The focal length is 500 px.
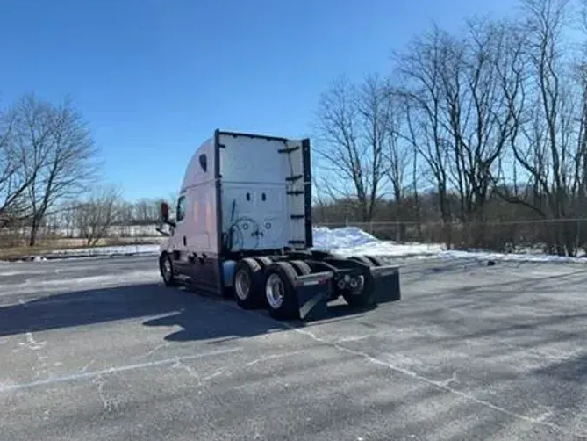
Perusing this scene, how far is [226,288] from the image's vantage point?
34.4ft

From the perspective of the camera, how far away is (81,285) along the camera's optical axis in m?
14.3

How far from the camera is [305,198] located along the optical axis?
447 inches

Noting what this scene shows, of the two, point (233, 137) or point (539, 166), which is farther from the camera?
point (539, 166)

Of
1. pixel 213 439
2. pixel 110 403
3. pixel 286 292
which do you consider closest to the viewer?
pixel 213 439

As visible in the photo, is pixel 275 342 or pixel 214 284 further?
pixel 214 284

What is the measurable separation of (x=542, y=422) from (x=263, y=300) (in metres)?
5.91

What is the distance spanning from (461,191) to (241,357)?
116 feet

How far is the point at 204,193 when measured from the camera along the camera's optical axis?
11.2 meters

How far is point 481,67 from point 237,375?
118ft

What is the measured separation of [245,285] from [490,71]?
31996mm

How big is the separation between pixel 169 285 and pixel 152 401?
945 cm

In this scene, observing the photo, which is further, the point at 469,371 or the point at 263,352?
the point at 263,352

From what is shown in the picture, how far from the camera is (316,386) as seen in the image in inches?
191

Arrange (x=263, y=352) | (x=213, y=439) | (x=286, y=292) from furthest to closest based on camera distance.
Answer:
(x=286, y=292)
(x=263, y=352)
(x=213, y=439)

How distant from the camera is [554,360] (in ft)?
18.1

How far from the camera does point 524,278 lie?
43.7 feet

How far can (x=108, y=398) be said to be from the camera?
465 centimetres

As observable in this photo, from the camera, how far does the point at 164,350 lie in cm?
647

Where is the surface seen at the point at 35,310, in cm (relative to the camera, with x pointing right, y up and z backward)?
(-521, -182, -1004)

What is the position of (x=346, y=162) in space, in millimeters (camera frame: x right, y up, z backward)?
(5469, 5970, -51657)

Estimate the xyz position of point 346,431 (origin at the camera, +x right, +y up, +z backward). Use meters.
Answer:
(0.40, -1.59, -3.73)

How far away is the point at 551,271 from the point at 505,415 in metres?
12.7
